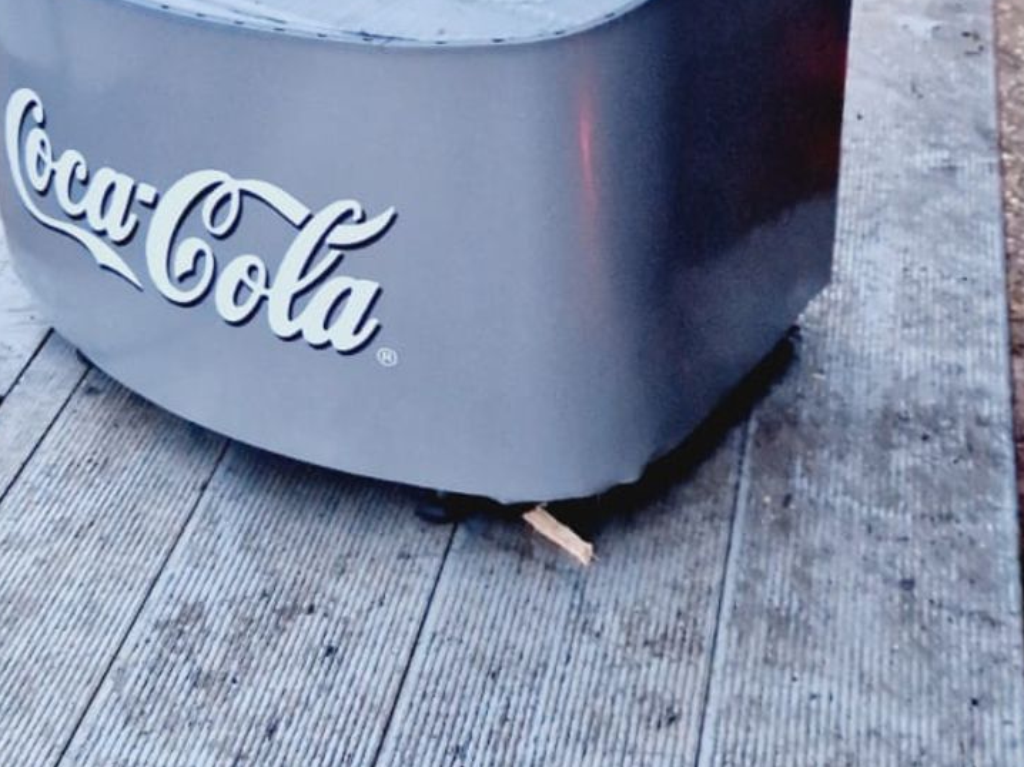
distance from camera to the grey plinth base @ <425, 206> in cm?
=> The camera is 163 centimeters from the grey plinth base @ <425, 206>.
What depth does the camera see the point at <586, 625> at in cm?
=> Close to 170 centimeters.
What distance is the point at <817, 686> from the camera at in cm?
=> It's roughly 164 centimeters from the lens.
What's the distance from my viewpoint to the point at <444, 196> in cm?
=> Approximately 162 centimeters.
What distance is the point at <913, 431> from the camera at in cm?
=> 186 centimeters.
The point at <817, 686> is how far from the grey plinth base @ <425, 206> in cm?
=> It comes to 41 centimeters.
